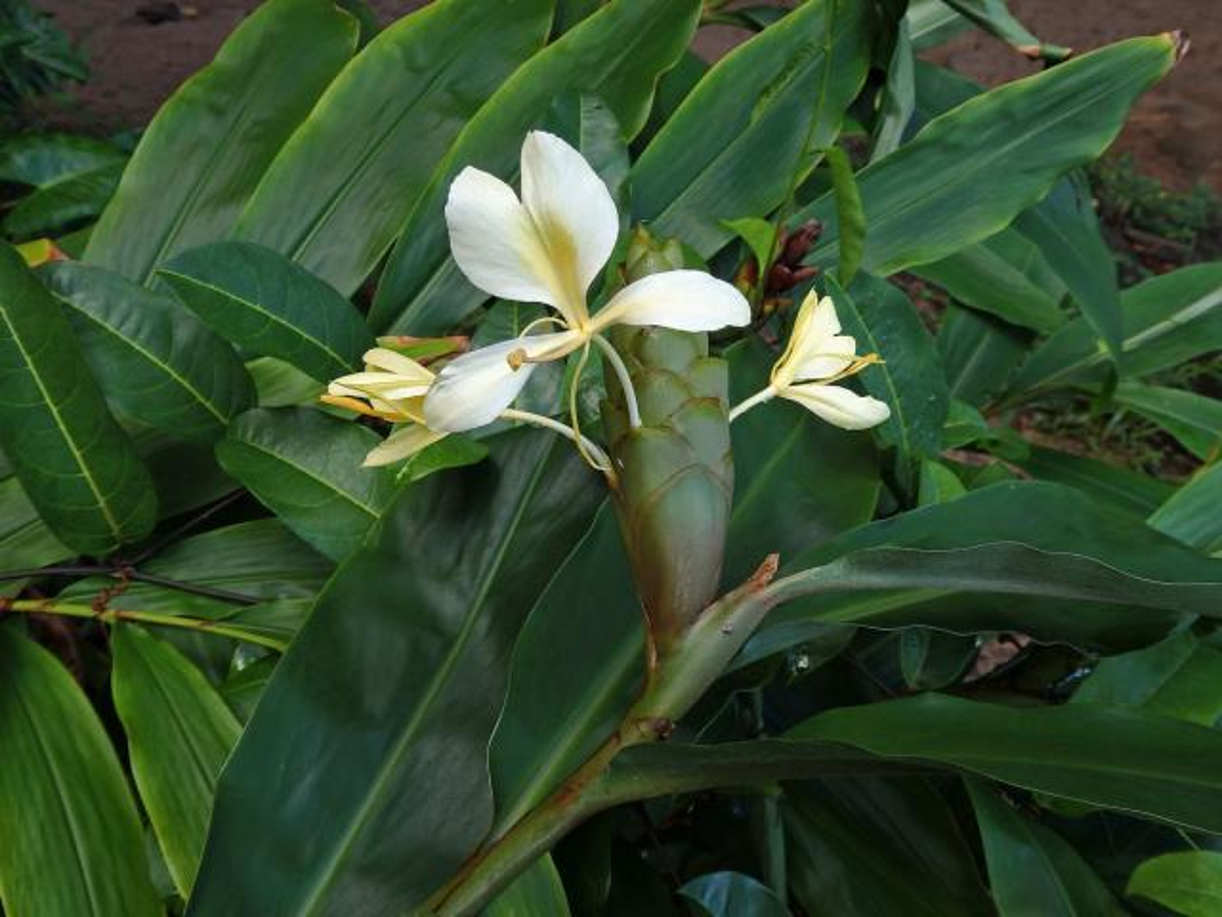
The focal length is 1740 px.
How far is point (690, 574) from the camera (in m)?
0.578
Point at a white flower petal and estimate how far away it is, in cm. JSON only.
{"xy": [568, 213], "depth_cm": 54.3}
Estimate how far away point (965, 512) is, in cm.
68.6
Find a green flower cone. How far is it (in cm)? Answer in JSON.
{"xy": [669, 461], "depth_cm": 56.9}
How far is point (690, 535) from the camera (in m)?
0.574
